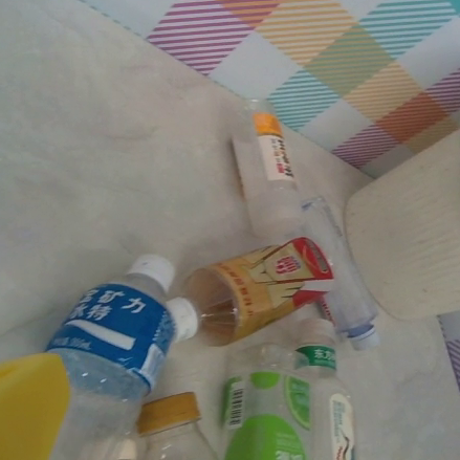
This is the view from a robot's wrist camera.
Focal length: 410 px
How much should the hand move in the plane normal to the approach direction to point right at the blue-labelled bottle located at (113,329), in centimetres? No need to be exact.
left by 9 and down by 8
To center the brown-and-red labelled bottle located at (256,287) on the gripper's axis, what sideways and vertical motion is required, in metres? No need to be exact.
left by 0.01 and down by 0.12
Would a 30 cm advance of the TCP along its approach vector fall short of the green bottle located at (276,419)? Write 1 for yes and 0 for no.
0
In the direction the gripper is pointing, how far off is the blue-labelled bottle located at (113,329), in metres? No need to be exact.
0.11
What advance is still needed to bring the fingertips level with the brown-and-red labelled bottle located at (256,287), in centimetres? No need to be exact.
20
